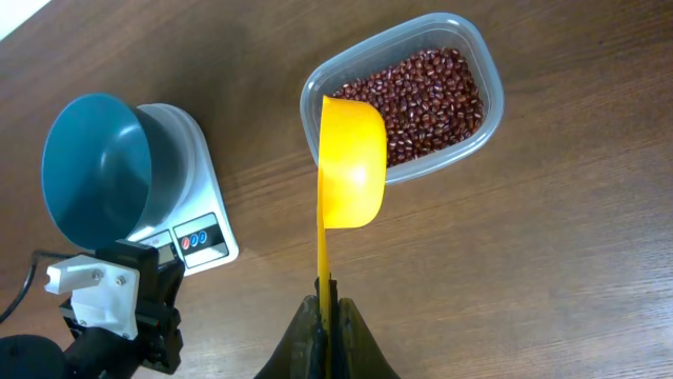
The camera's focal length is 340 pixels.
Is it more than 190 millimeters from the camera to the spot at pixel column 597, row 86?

Yes.

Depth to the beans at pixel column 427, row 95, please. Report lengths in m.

0.301 meters.

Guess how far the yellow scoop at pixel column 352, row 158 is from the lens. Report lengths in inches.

5.0 inches.

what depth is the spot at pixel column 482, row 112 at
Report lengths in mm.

284 millimeters.

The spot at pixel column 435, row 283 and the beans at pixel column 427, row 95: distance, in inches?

7.2 inches.

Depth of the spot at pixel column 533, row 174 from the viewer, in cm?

31.1 centimeters.

